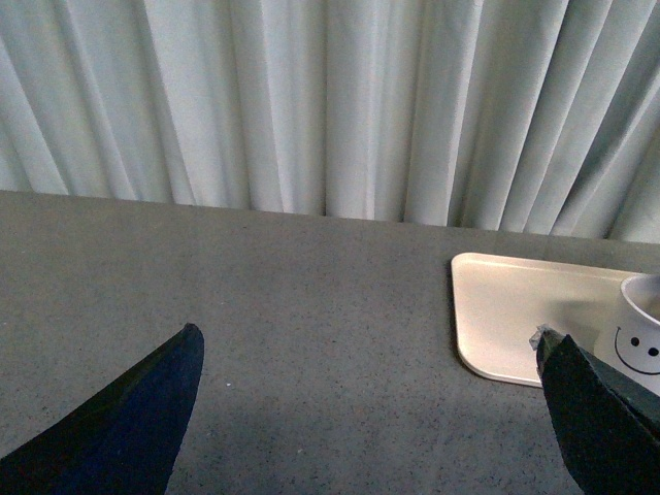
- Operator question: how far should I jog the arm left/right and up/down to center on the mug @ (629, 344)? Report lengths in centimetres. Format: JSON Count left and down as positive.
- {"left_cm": -26.6, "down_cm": 18.9}
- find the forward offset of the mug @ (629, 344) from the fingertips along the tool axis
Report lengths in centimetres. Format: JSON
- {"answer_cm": 20.3}
